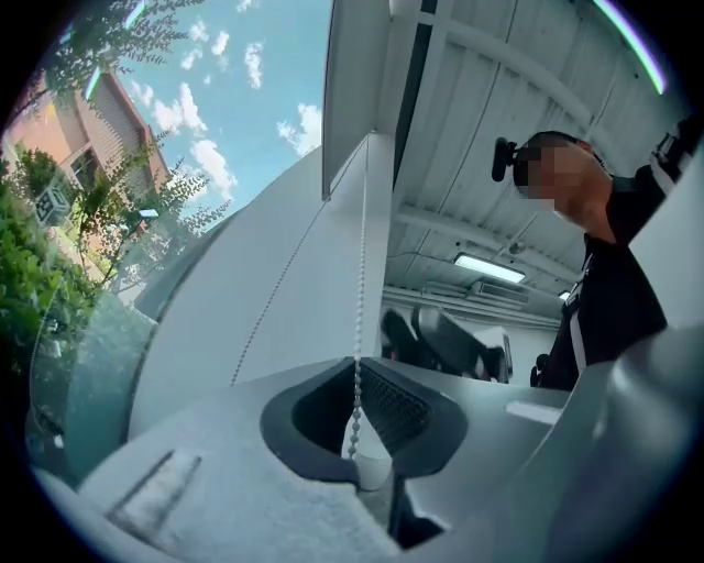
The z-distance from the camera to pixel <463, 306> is 97 inches.
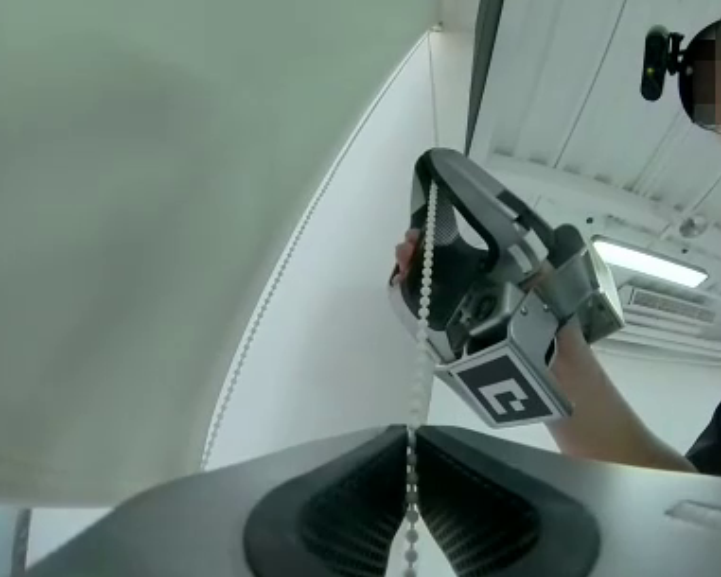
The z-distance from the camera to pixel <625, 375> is 86 inches.
